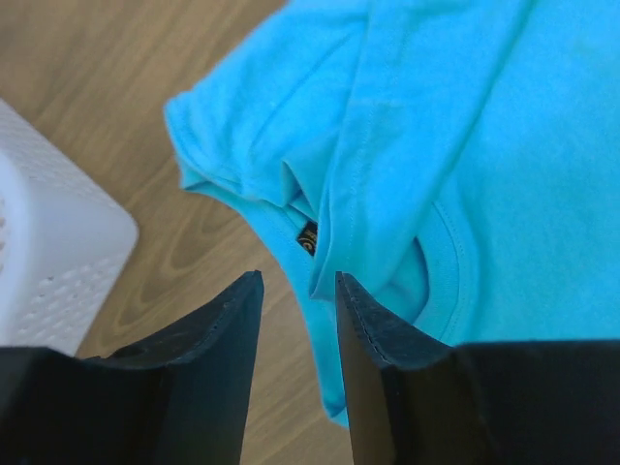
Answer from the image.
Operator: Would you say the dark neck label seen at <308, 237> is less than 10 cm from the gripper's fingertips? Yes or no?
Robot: yes
